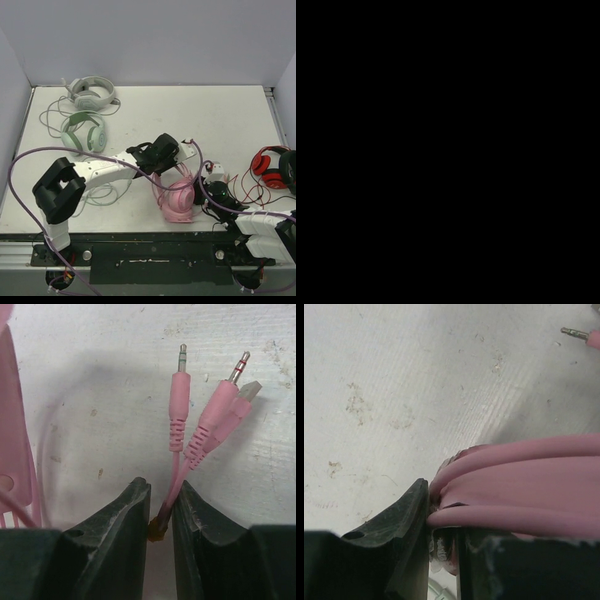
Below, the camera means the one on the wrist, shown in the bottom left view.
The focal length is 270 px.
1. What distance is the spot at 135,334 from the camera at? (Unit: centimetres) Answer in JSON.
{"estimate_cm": 18.2}
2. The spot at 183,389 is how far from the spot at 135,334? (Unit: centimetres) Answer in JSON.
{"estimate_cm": 8.9}
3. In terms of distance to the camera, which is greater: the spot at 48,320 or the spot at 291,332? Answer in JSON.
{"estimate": "spot at 48,320"}
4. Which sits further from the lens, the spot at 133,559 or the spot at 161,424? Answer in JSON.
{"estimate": "spot at 161,424"}
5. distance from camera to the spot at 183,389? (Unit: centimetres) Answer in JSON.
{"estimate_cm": 11.5}
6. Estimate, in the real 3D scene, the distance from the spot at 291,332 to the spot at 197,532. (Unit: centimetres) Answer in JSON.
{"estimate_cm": 12.1}
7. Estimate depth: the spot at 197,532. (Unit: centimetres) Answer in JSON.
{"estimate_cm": 7.5}
